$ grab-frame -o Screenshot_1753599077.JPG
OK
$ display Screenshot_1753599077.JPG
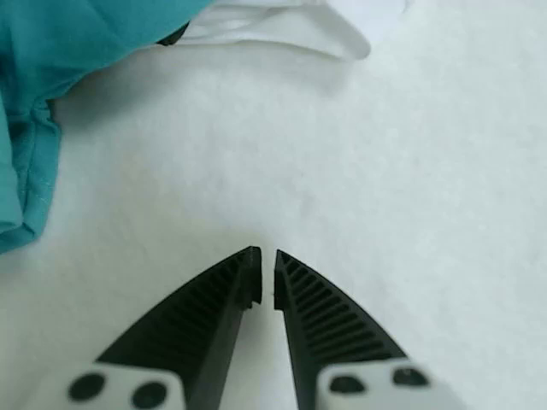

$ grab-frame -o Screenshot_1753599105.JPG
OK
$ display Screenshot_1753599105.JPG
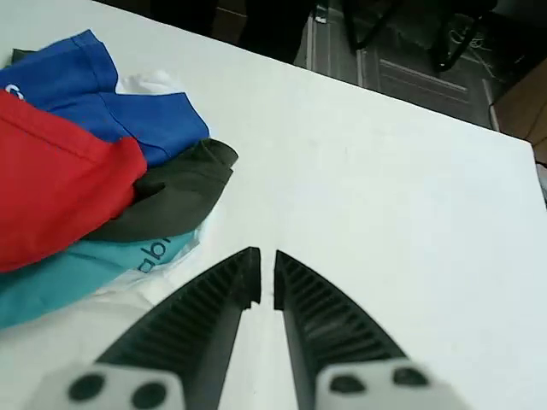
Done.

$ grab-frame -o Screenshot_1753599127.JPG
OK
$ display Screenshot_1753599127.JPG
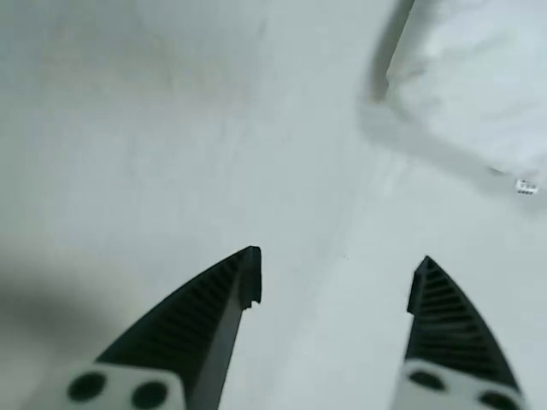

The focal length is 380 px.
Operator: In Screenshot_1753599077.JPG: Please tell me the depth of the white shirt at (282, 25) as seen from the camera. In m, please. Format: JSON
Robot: {"answer_m": 0.168}
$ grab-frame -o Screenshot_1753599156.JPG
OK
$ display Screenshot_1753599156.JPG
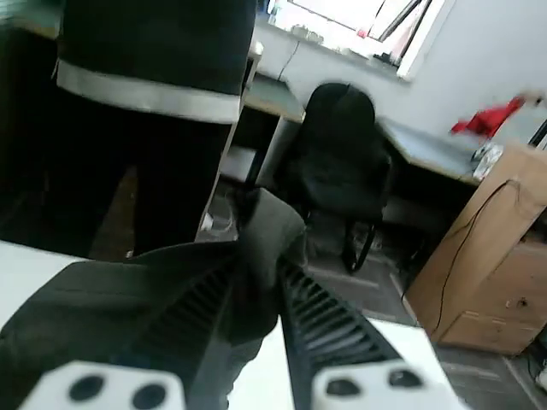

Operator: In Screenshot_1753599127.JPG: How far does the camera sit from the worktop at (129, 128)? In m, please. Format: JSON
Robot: {"answer_m": 0.209}
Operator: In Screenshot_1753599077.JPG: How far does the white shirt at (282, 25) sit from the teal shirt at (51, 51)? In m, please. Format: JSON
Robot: {"answer_m": 0.091}
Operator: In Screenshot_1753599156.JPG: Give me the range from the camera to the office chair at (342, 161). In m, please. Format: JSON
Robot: {"answer_m": 1.832}
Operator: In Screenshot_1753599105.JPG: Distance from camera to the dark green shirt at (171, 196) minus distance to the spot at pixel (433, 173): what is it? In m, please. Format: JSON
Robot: {"answer_m": -0.201}
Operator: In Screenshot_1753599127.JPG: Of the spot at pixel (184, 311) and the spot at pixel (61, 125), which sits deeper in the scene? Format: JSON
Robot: {"answer": "spot at pixel (61, 125)"}
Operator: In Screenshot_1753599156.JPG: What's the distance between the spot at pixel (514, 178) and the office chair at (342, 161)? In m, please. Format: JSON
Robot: {"answer_m": 0.710}
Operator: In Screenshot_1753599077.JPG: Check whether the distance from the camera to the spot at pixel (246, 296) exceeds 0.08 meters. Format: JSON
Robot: {"answer": true}
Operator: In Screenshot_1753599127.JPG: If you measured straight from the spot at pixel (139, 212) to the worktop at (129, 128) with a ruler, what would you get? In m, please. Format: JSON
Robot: {"answer_m": 0.046}
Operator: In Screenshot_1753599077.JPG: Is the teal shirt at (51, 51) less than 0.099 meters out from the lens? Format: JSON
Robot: {"answer": false}
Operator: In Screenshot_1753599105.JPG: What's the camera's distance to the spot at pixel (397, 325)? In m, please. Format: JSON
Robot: {"answer_m": 0.375}
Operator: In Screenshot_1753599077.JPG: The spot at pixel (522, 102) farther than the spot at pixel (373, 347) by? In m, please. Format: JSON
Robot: {"answer_m": 0.081}
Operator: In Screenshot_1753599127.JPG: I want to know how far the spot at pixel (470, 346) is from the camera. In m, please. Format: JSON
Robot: {"answer_m": 0.087}
